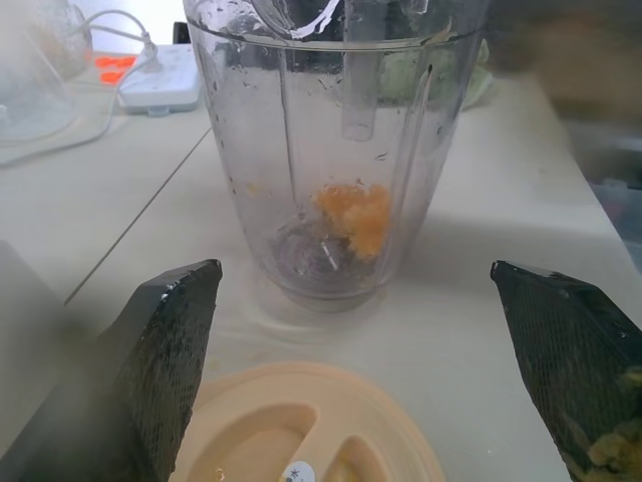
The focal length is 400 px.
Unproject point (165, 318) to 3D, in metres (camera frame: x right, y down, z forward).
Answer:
(-0.027, 0.013, 0.068)

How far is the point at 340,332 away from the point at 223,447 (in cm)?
9.1

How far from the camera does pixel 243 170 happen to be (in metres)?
0.18

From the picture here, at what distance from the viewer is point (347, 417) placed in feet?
0.58

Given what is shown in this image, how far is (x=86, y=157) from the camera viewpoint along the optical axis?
388 millimetres

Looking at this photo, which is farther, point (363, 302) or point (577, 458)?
point (363, 302)

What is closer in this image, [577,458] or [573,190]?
[577,458]

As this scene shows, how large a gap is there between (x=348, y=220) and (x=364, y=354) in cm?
8.1

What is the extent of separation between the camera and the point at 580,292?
7.2cm

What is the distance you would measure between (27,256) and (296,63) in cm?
26.1

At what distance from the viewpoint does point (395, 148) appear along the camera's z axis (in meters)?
0.16

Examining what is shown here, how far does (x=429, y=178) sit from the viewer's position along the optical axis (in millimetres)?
197

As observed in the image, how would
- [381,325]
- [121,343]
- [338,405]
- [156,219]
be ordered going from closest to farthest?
[121,343] → [338,405] → [381,325] → [156,219]

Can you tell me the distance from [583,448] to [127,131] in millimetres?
471

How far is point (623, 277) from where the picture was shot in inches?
10.71

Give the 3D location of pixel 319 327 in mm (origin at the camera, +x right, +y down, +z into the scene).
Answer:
(0, 51, 238)

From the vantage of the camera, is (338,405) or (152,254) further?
(152,254)

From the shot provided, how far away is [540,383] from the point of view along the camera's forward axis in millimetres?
80

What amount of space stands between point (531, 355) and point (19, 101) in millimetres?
552

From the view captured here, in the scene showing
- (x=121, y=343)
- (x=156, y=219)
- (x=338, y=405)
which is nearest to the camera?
(x=121, y=343)

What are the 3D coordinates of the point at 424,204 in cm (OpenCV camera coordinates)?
(5.7, -2.1, 21.7)

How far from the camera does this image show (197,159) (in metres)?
0.39

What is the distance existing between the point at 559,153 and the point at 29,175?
526 mm
